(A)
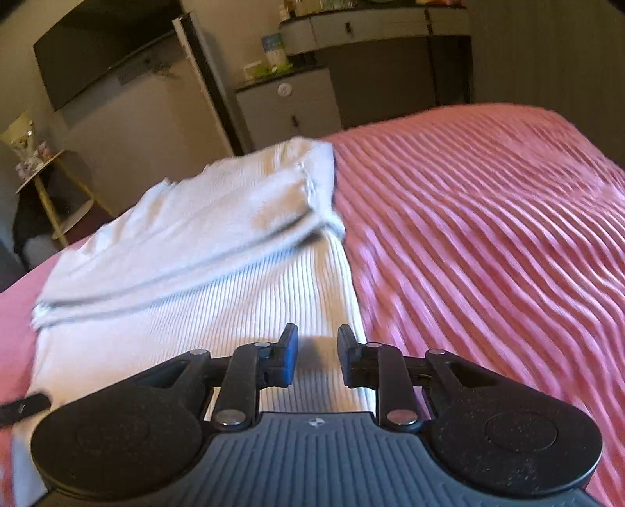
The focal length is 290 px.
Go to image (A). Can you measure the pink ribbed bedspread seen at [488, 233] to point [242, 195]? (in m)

0.222 m.

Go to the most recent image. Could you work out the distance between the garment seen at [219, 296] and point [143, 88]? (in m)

1.697 m.

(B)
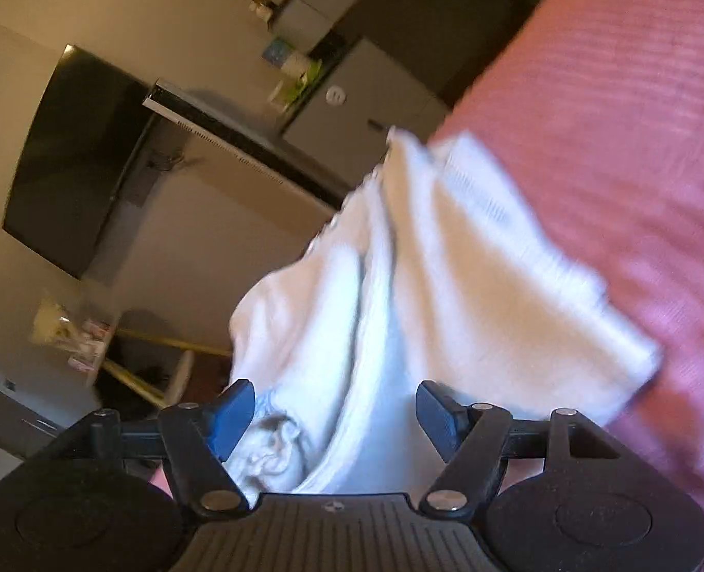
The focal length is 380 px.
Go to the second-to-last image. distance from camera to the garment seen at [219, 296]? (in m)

0.202 m.

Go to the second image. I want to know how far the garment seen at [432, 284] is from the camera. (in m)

0.161 m.

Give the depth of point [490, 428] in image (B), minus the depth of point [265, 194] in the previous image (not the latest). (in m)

-0.188 m.

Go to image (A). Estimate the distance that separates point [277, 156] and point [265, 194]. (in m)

0.098 m.

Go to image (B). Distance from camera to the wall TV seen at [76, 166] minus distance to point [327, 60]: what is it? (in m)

0.200 m.

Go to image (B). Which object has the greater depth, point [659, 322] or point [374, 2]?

Point [374, 2].

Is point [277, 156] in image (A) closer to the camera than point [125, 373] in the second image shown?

Yes.

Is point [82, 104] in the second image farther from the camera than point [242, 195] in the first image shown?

Yes.

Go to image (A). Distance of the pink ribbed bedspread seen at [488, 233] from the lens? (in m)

0.180 m.

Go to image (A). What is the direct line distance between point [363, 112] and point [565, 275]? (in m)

1.660 m.

